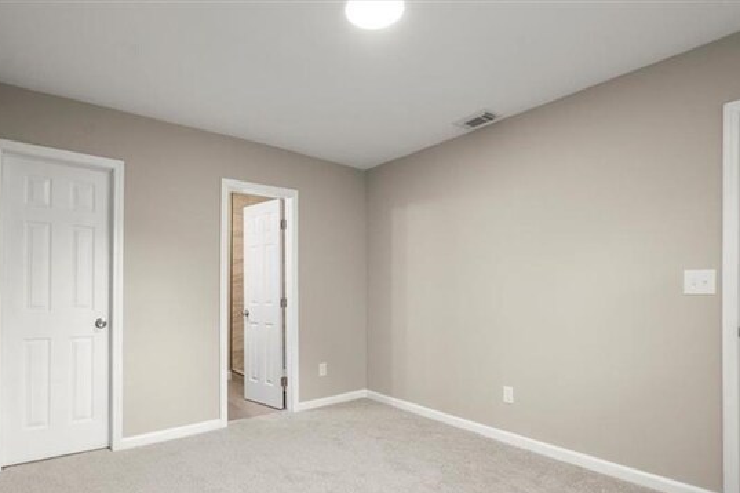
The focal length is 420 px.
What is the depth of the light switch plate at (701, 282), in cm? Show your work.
Opposite edges: (682, 282), (716, 282)
Physical span ≈ 18.5 cm
Apparent span = 716 - 682 = 34 px
Depth = focal length × physical span / apparent span = 420 × 18.5 / 34 = 228.5 cm
